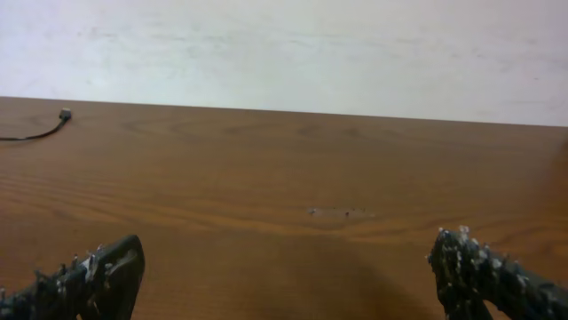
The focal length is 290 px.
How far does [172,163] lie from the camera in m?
0.444

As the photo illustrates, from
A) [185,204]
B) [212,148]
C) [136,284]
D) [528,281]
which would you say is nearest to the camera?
[528,281]

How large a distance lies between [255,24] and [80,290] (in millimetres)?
533

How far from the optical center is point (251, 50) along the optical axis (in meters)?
0.546

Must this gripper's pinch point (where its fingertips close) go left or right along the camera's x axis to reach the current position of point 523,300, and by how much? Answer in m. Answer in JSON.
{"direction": "right", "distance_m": 0.052}

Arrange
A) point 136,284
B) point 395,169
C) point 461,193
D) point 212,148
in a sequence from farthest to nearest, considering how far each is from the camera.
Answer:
point 212,148 → point 395,169 → point 461,193 → point 136,284

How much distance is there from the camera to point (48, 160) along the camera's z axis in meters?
0.441

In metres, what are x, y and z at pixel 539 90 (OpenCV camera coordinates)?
(0.498, -0.132, 0.551)

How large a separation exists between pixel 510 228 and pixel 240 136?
16.29 inches

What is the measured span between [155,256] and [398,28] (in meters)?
0.520

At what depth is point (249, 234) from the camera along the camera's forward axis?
1.073ft

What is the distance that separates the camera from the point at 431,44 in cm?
52.1

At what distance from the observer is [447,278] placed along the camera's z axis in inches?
3.43

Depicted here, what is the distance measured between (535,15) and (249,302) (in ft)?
2.102

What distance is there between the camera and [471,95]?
562 mm

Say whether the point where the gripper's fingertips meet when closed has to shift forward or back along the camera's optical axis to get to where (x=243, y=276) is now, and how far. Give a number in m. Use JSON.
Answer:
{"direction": "forward", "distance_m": 0.186}

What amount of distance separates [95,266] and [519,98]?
72.2 centimetres

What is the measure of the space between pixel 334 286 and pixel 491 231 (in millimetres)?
215

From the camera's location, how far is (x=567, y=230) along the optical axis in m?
0.347

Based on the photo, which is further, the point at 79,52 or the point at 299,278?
the point at 79,52

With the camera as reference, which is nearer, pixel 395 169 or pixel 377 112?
pixel 395 169

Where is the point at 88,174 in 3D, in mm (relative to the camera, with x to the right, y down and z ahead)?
(-279, 23, 413)

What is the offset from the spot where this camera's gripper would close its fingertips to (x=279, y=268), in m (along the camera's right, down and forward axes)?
(-0.002, 0.076, 0.194)

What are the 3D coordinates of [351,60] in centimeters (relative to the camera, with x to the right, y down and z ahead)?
(13.3, -18.4, 54.4)

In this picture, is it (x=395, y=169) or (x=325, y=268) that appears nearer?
(x=325, y=268)

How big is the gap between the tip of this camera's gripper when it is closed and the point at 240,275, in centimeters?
20.7

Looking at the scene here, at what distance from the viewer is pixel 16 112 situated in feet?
1.906
